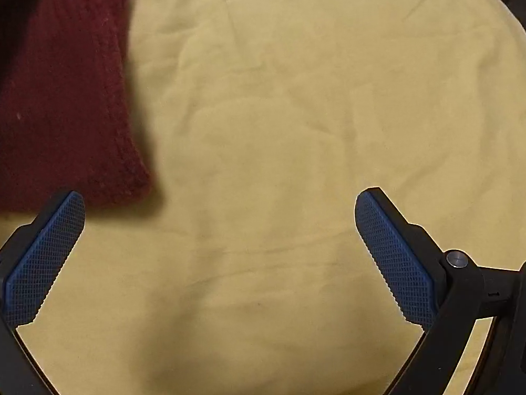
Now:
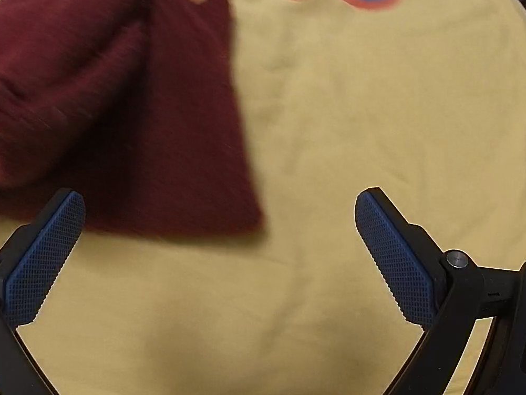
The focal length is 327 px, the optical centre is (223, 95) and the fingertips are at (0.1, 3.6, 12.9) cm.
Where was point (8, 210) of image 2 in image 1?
out of view
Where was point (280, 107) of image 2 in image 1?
[175, 67]
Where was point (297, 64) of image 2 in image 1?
[194, 23]
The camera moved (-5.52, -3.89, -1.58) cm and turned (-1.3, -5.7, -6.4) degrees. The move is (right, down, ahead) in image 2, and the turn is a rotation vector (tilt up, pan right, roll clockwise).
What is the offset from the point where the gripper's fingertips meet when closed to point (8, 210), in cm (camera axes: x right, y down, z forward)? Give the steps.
In image 1: out of view, so can't triangulate
Depth ≈ 22.4 cm
Right of the camera ≈ -18.5 cm
Down from the camera ≈ 9.8 cm
From the fingertips = (right, down, depth) - fingertips = (-18.5, 9.8, 22.4) - (0.1, 3.6, 12.9) = (-18.6, 6.2, 9.5) cm
Would the fingertips close on that exact spot? no
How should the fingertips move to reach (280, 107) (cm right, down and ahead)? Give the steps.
In image 1: (175, 67)
Lens distortion: small
With the camera's turn undone = (175, 67) rotated by (1.3, 5.7, 6.4) degrees = (212, 56)
Disparity in x = 212 - 280 = -68 px
Pixels from centre = 212 - 223 = -11 px
Depth = (focal length * move right - pixels from centre * move ahead) / disparity = (327 * (-5.52) - (-11) * (-1.58)) / (-68) = (-1805.04 - 17.38) / (-68) = -1822.42 / (-68) = 26.8 cm
Right of the camera = (x - centre x) * depth / focal length = (280 - 223) * 26.8 / 327 = 4.7 cm
Down from the camera = (y - centre y) * depth / focal length = (107 - 95) * 26.8 / 327 = 1.0 cm
From the fingertips = (right, down, depth) - fingertips = (4.7, 1.0, 26.8) - (0.1, 3.6, 12.9) = (4.6, -2.6, 13.9) cm
Would the fingertips close on that exact spot? no
